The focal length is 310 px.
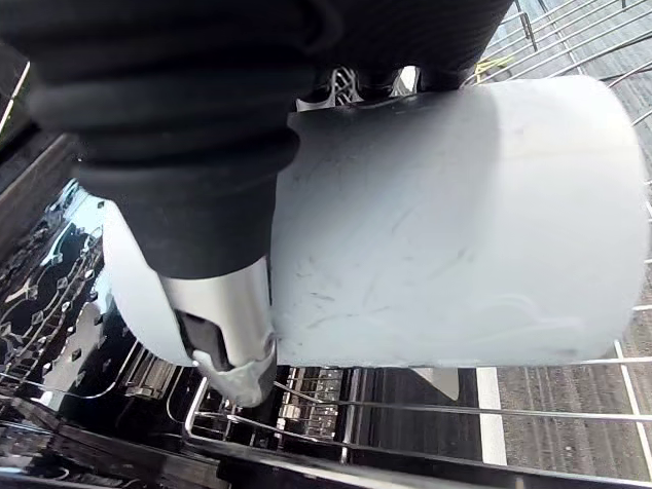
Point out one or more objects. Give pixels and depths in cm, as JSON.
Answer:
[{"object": "cup", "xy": [449, 223], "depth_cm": 6.9}]

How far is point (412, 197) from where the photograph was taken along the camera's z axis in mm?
72

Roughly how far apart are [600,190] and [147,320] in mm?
111

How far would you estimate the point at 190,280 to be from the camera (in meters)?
0.059

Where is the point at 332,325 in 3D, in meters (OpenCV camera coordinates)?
(0.002, 0.020, 0.076)

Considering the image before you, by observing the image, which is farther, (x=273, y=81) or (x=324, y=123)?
(x=324, y=123)

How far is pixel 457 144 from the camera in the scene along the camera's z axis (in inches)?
2.84

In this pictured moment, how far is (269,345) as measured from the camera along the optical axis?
0.250ft

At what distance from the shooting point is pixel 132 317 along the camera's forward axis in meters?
0.082

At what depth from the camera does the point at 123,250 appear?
3.08 inches

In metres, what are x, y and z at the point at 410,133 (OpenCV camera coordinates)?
(0.020, -0.027, 0.076)

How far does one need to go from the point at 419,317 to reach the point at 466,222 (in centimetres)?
2.4

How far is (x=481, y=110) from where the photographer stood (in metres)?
0.073

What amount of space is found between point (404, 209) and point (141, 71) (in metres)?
0.054

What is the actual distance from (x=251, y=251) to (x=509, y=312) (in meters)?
0.056

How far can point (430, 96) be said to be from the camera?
0.263ft

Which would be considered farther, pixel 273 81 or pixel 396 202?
pixel 396 202
